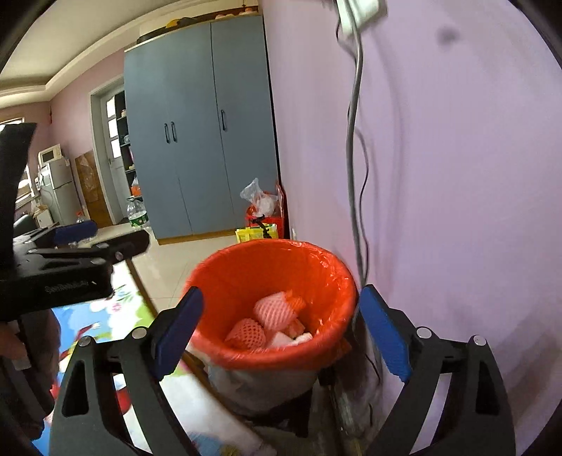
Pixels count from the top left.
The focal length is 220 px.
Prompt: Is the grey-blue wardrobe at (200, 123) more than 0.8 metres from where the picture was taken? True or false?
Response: True

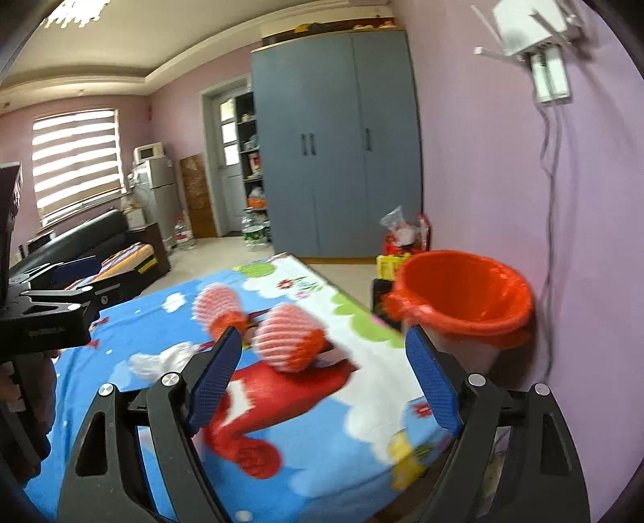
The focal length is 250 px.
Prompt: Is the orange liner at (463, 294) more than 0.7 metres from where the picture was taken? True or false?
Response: False

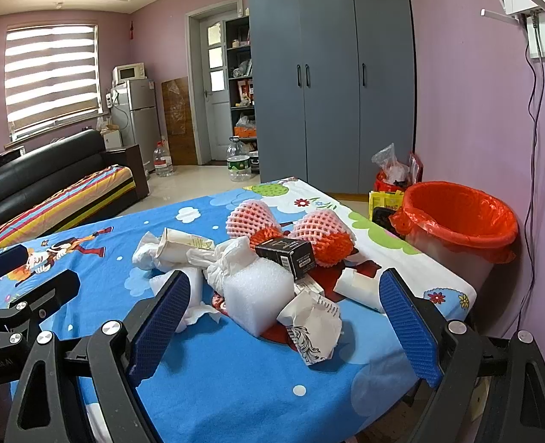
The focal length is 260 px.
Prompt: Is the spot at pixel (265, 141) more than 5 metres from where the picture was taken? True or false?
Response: False

